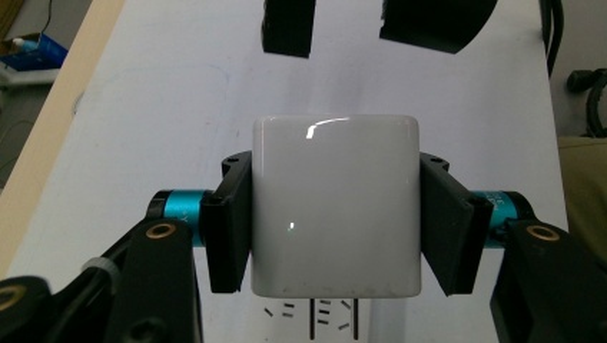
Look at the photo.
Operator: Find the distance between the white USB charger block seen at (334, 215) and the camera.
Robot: The white USB charger block seen at (334, 215) sits about 0.08 m away.
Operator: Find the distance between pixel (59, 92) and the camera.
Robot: Pixel (59, 92) sits about 0.42 m away.
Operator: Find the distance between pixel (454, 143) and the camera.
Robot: Pixel (454, 143) sits about 0.26 m away.
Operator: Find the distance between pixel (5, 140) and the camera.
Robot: Pixel (5, 140) sits about 1.34 m away.
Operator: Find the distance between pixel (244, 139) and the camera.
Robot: Pixel (244, 139) sits about 0.31 m away.
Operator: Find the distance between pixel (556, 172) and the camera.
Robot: Pixel (556, 172) sits about 0.24 m away.
